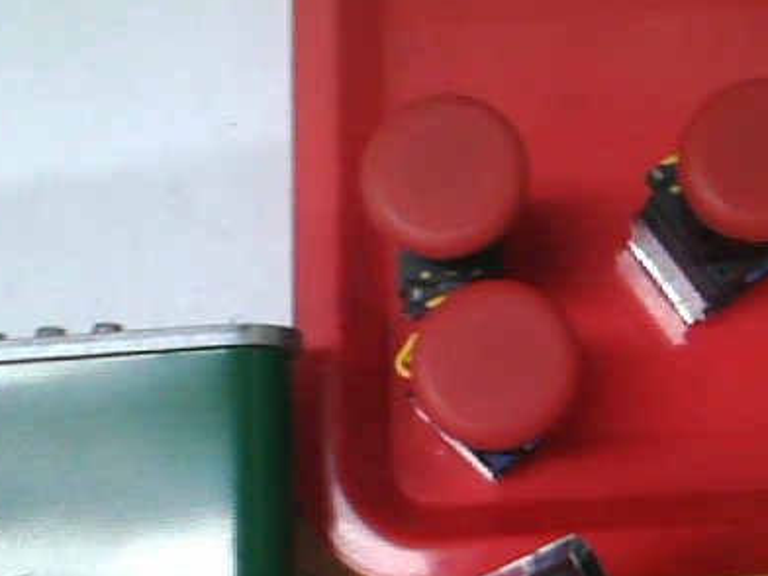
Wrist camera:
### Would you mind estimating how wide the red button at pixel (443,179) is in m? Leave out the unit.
0.037

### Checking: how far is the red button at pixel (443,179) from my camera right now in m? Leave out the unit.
0.218

